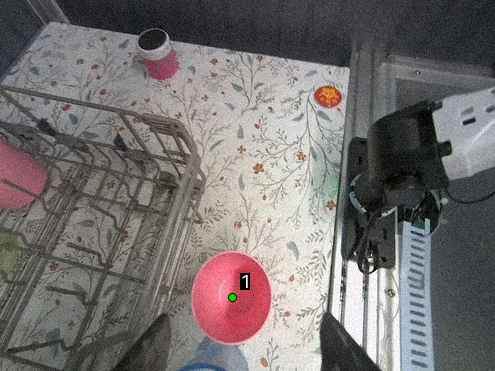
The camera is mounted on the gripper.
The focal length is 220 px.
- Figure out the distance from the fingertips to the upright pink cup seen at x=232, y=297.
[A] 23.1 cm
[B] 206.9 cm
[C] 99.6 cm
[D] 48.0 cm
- A
